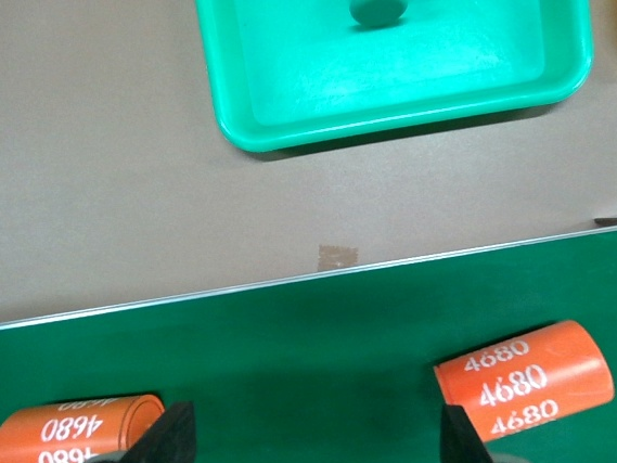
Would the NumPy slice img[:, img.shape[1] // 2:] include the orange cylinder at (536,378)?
yes
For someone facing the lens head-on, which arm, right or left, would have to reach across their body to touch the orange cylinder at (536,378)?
right
